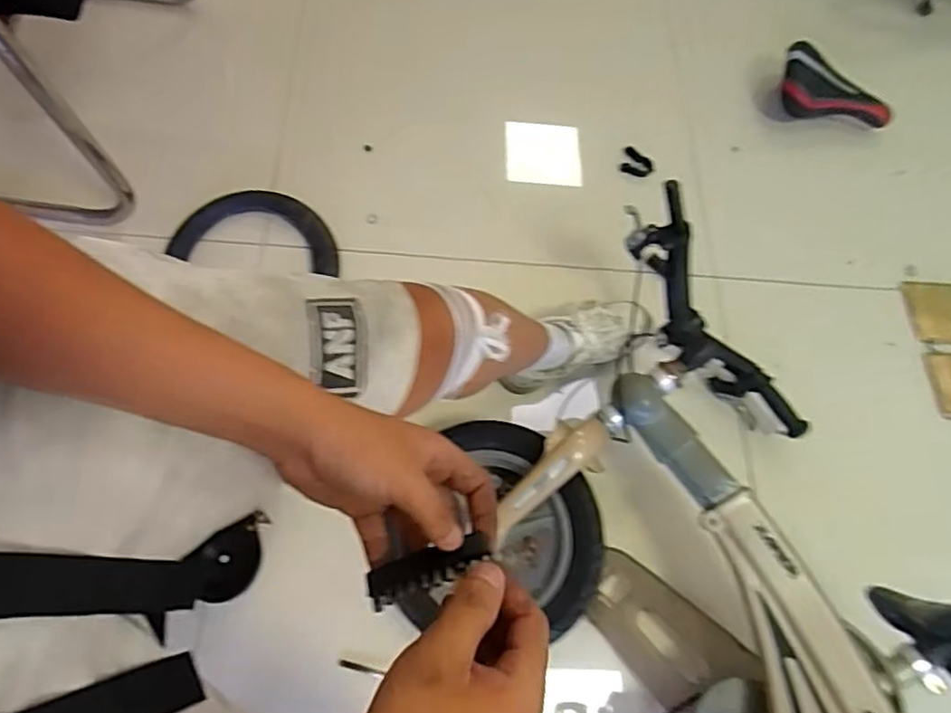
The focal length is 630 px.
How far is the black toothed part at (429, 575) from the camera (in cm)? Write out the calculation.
Edges: (368, 595), (491, 553)
Actual size ≈ 7.9 cm
Apparent size = √((491 - 368)² + (595 - 553)²) = 130 px
Depth = focal length × actual size / apparent size = 630 × 7.9 / 130 = 38.3 cm
